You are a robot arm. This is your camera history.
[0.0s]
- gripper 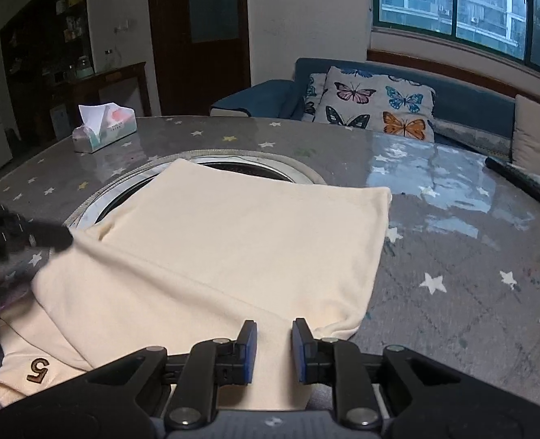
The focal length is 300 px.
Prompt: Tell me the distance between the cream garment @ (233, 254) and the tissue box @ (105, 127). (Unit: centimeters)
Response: Roughly 47.1 cm.

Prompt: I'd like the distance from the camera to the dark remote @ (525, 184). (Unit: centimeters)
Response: Maybe 36.8 cm.

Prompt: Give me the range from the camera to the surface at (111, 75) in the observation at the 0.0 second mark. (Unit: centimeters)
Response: Maybe 197.8 cm.

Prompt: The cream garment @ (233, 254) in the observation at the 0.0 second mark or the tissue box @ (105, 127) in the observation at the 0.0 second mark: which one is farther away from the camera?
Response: Looks like the tissue box.

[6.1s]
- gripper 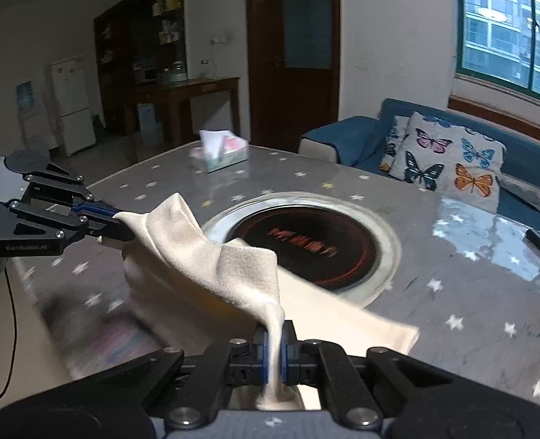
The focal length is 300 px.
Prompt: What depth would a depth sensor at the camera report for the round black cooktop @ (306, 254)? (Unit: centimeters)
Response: 45.2 cm, roughly.

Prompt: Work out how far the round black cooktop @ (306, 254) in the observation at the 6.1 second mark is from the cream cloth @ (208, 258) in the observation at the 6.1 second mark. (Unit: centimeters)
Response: The distance is about 29.6 cm.

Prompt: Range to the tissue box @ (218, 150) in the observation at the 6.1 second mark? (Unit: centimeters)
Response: Its depth is about 73.1 cm.

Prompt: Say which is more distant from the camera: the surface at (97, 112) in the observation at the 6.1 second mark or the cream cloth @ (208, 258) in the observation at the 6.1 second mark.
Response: The surface at (97, 112) in the observation at the 6.1 second mark is the farther one.

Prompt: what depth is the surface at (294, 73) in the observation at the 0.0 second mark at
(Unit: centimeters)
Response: 181.3 cm, roughly.

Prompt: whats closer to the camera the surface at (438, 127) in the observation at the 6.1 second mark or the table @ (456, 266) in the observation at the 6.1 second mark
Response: The table @ (456, 266) in the observation at the 6.1 second mark.

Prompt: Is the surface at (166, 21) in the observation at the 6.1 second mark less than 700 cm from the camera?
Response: yes

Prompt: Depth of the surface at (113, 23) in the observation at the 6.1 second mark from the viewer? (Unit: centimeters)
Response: Somewhere near 321.5 cm.

